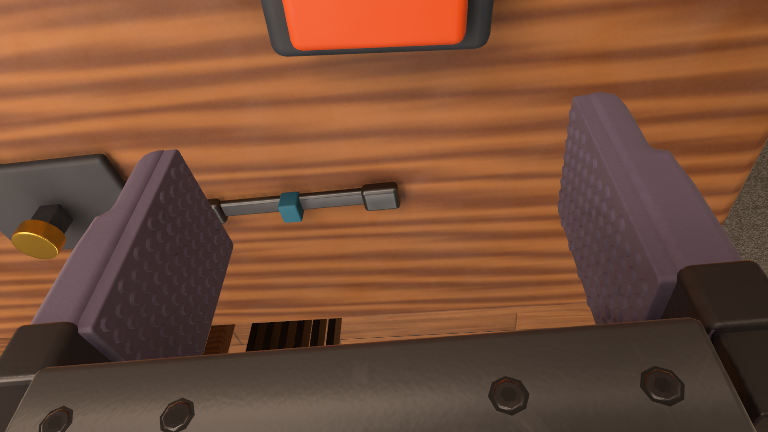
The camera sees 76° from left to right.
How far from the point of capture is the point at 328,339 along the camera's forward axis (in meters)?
1.485

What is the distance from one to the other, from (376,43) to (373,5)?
20 mm

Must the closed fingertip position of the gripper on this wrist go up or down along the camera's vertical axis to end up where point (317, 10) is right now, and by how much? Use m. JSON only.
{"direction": "up", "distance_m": 0.089}

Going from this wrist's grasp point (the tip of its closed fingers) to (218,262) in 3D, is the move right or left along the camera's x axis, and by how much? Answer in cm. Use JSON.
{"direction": "left", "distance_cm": 4.5}

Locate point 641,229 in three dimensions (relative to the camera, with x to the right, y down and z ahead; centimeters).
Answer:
(4.3, 0.2, 8.3)

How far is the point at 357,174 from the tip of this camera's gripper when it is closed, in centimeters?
26.4

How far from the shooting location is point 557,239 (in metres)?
0.445

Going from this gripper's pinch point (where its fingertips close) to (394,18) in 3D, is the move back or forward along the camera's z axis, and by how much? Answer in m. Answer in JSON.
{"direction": "forward", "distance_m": 0.108}

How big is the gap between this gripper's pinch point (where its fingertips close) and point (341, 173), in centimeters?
26.5

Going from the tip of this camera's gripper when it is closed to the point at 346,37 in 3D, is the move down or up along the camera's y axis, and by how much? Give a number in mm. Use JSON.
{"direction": "up", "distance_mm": 80}

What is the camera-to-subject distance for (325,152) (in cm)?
37.7

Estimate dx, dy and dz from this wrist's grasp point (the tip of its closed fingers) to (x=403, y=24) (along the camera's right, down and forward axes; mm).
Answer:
(11, -84, 110)

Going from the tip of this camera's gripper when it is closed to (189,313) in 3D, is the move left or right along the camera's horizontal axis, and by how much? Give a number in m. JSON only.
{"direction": "left", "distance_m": 0.046}

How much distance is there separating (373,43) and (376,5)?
0.064ft

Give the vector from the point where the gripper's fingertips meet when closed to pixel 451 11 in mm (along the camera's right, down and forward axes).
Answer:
(34, -88, 105)

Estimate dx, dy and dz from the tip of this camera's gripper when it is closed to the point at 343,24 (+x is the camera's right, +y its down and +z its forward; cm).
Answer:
(-1.8, -8.5, 11.1)

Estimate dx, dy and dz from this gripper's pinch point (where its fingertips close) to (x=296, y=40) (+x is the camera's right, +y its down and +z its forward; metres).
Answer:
(-0.043, -0.079, 0.118)

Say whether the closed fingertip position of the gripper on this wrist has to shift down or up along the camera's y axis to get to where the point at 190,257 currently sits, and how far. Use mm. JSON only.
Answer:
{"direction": "down", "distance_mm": 20}

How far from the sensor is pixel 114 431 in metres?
0.065

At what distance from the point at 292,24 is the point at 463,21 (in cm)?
8.4
